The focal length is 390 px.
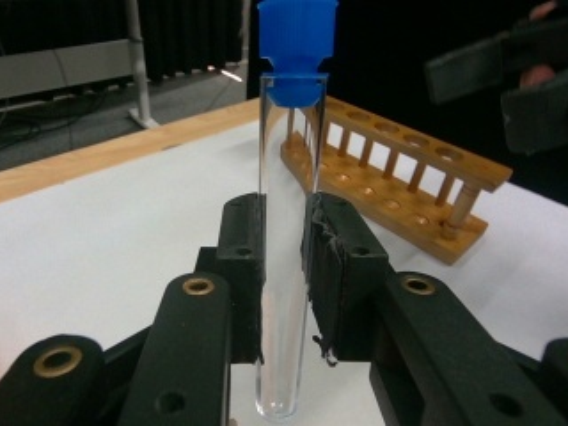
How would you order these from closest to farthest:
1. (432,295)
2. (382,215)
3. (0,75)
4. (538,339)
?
(432,295)
(538,339)
(382,215)
(0,75)

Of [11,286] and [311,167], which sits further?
[11,286]

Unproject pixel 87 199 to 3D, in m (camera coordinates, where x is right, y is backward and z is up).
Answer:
(-0.194, -0.365, 0.013)

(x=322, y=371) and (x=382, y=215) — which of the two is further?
(x=382, y=215)

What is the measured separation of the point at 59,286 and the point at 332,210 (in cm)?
26.7

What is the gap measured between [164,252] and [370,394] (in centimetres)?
19.0

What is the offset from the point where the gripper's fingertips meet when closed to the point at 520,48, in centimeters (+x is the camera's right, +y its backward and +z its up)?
(12.8, -10.5, 9.6)

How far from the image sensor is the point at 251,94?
1.587 meters

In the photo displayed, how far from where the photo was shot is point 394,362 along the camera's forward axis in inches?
2.80

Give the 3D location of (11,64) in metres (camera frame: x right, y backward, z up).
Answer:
(-1.018, -1.345, 0.556)

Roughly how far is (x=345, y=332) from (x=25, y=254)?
12.43 inches

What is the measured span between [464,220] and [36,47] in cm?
197.8

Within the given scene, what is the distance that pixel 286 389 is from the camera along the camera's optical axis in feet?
0.325

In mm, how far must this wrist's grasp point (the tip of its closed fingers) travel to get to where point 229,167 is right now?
337

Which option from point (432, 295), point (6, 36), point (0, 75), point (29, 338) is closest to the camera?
point (432, 295)

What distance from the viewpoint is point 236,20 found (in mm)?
2477

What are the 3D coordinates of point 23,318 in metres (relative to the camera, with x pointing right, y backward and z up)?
(-0.182, -0.253, -0.074)

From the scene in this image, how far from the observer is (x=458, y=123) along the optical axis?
3.184 ft

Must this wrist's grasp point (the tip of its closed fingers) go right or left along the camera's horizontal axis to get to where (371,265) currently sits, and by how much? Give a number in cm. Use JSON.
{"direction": "right", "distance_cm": 1.7}

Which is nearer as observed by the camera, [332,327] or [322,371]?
[332,327]

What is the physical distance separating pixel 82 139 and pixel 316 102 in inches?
74.02

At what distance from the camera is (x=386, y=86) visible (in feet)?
3.632

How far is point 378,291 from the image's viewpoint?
0.075m

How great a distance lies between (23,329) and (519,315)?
364 millimetres

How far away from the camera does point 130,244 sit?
1.062ft

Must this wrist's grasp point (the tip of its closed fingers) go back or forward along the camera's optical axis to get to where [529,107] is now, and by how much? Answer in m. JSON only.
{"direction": "forward", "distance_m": 0.031}

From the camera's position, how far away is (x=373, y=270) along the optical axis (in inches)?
2.93
